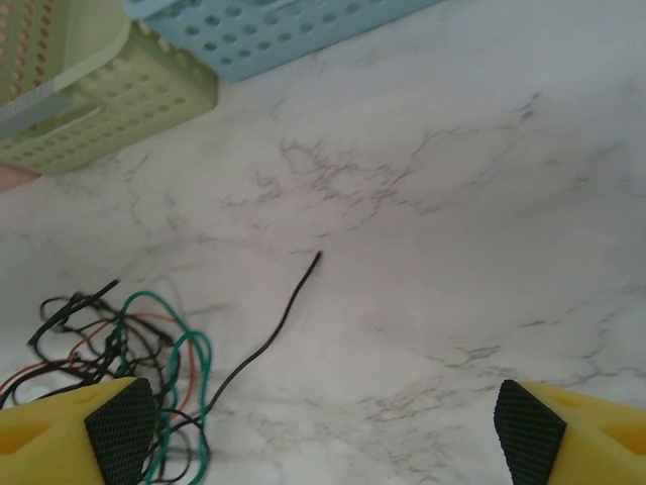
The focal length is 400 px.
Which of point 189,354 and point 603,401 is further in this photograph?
point 189,354

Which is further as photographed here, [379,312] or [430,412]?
[379,312]

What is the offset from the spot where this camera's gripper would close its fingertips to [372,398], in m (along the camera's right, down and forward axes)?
(0.024, 0.040, 0.103)

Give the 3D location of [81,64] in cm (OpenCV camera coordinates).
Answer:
(-13.8, -10.4, 22.6)

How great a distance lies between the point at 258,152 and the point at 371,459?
191mm

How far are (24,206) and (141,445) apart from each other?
0.39 m

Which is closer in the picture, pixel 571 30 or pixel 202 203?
pixel 571 30

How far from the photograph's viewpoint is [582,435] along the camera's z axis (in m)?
0.07

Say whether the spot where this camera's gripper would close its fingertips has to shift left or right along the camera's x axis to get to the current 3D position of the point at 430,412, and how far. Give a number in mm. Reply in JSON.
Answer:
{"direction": "right", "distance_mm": 49}

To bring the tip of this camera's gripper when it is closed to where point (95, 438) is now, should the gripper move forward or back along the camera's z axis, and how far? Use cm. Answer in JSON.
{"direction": "back", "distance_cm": 2.1}

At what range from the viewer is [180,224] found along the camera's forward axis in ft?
0.92

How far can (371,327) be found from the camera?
204 mm

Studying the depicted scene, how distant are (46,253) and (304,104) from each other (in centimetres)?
26.7

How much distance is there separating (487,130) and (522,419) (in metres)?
0.15

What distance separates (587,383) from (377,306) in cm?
9.5

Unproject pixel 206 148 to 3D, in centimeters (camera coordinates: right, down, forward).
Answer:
(-8.4, -7.0, 28.6)

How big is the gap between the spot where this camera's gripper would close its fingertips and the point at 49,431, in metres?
0.05

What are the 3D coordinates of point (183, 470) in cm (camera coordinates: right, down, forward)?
(-8.4, 13.4, 23.6)

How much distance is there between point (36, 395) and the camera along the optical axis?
31.3 centimetres

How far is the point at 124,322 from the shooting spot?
280 millimetres

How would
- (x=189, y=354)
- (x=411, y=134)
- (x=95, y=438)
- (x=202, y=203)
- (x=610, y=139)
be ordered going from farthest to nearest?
(x=202, y=203) > (x=189, y=354) > (x=411, y=134) > (x=610, y=139) > (x=95, y=438)

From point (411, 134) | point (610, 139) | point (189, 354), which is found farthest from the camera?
point (189, 354)

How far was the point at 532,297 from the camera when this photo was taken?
0.17 metres

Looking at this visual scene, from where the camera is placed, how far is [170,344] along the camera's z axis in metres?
0.26

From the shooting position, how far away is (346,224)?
0.22m

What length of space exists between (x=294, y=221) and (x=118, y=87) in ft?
0.46

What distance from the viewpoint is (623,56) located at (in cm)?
17.9
